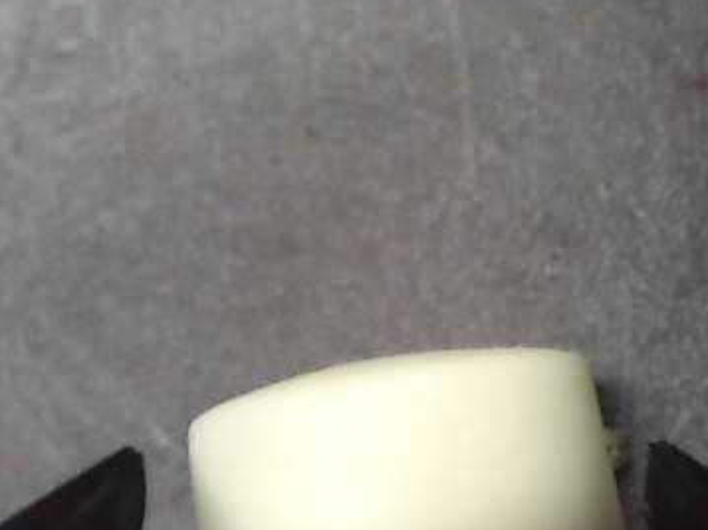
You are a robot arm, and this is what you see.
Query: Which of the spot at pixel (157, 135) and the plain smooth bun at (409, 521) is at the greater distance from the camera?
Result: The spot at pixel (157, 135)
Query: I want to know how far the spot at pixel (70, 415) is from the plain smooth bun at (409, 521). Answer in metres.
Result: Approximately 0.07 m
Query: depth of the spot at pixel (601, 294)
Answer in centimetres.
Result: Approximately 16 cm
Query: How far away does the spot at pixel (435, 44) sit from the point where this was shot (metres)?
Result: Approximately 0.17 m
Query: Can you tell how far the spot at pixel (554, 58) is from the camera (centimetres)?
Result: Approximately 17 cm
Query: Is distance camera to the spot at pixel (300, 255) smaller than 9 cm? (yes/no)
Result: No
